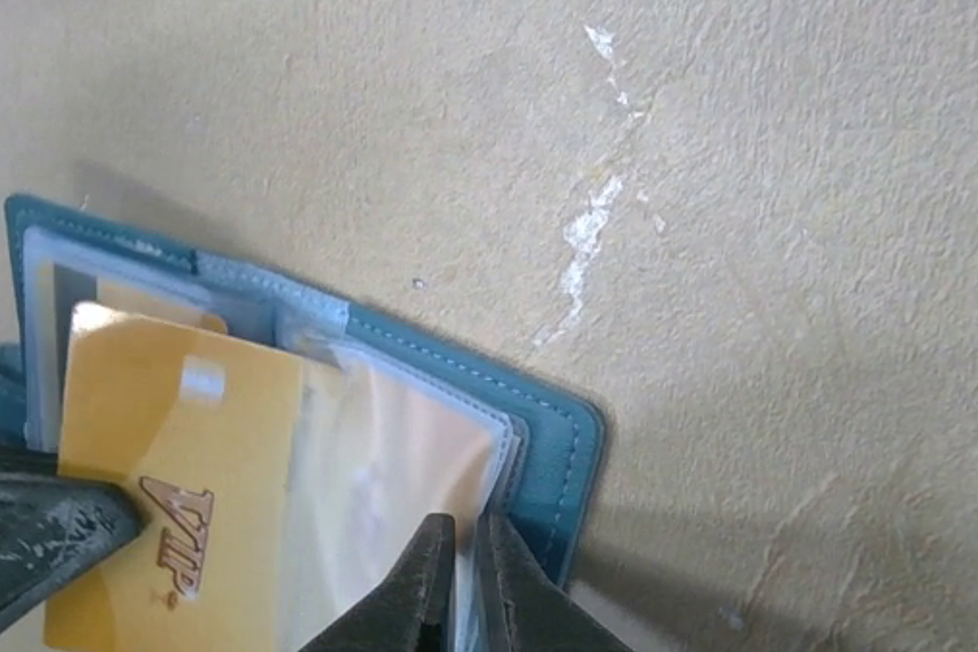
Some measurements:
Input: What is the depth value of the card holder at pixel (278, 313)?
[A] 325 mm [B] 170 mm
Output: B
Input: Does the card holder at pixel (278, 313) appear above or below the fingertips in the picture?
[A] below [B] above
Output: B
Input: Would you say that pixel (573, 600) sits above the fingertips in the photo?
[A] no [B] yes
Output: A
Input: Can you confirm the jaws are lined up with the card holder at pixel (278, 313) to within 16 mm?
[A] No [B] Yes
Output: A
